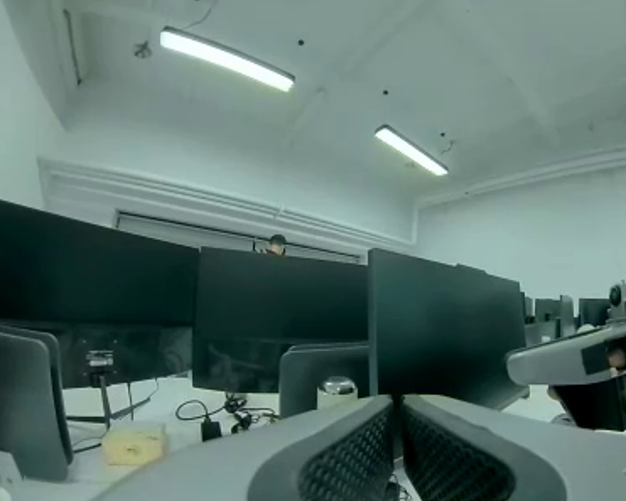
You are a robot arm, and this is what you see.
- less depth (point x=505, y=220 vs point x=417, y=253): point x=505, y=220
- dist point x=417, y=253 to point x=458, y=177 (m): 1.5
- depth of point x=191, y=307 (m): 0.7
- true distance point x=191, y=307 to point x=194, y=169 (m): 2.8
